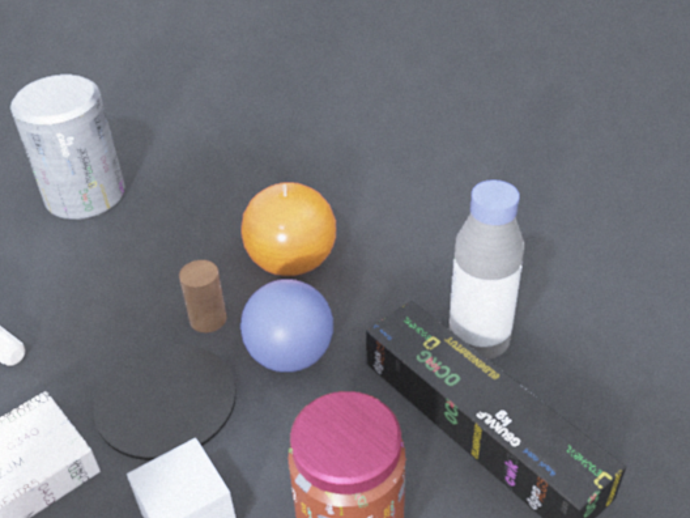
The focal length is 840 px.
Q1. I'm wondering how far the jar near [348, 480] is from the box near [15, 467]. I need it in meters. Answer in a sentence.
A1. The Euclidean distance from the box near [15, 467] to the jar near [348, 480] measures 0.237 meters.

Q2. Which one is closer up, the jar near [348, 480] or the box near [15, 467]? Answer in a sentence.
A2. Comparing the jar near [348, 480] and the box near [15, 467], the smaller distance from the camera belongs to the jar.

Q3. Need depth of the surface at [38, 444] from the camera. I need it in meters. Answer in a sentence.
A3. Relative to the camera, the surface at [38, 444] sits at a depth of 0.549 meters.

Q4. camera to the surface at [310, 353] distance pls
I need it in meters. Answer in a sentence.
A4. The distance from the camera to the surface at [310, 353] is 0.588 meters.

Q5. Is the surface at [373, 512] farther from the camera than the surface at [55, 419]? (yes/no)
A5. No

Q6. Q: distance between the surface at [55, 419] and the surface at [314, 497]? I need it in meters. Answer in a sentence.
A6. The surface at [55, 419] and the surface at [314, 497] sit about 0.212 meters from each other.

